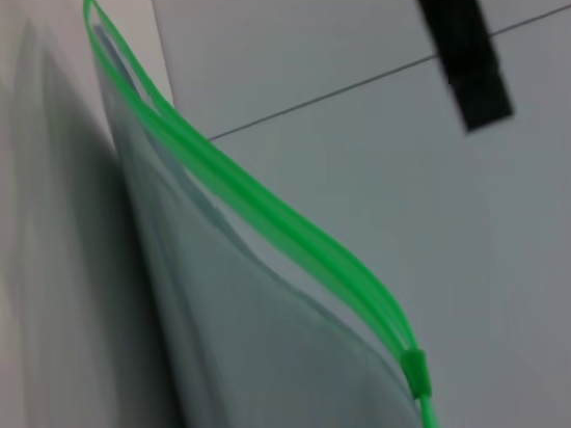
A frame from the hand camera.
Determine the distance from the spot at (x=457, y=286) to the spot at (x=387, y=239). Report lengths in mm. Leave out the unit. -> 60
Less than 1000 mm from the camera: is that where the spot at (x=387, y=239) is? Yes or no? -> Yes.
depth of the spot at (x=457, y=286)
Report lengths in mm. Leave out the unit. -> 439
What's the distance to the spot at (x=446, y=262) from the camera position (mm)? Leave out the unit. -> 448
